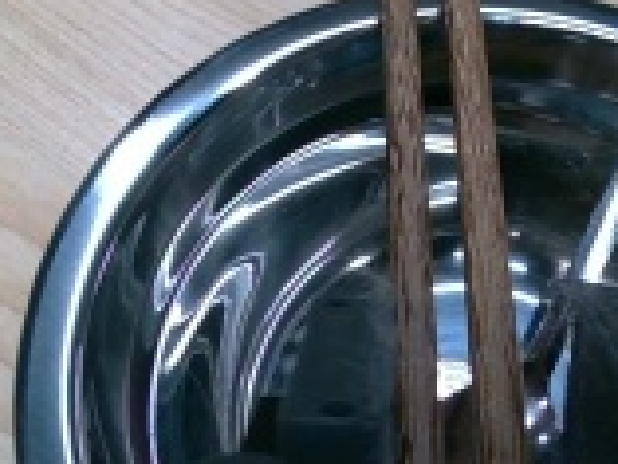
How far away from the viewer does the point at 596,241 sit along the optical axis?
0.145 m

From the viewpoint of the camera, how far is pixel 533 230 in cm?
16.4

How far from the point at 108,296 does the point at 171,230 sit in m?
0.016

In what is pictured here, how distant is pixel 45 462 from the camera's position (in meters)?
0.108

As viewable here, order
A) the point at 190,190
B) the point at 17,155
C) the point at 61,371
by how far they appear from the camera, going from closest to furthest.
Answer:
the point at 61,371 → the point at 190,190 → the point at 17,155

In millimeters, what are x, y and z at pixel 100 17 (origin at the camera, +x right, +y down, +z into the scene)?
(-49, -50, 217)

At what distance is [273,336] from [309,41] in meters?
0.050

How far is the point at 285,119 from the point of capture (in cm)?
14.7

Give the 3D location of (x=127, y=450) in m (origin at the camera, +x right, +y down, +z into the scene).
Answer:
(-0.025, 0.030, 0.119)

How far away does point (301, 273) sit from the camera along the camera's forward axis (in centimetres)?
15.3

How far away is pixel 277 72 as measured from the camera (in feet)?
0.469

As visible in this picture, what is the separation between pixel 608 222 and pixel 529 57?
0.106 feet

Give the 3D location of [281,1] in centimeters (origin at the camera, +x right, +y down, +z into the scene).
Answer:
(-0.6, -5.6, 22.1)

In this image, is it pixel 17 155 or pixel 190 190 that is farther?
pixel 17 155

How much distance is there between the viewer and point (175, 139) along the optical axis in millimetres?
135

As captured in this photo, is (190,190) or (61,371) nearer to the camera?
(61,371)

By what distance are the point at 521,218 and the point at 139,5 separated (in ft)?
0.363

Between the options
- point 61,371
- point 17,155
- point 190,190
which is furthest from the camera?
point 17,155

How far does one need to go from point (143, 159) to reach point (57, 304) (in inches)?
1.03

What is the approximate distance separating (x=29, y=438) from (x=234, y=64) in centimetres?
6.5

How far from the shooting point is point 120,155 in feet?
0.435

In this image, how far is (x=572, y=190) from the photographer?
0.519 feet
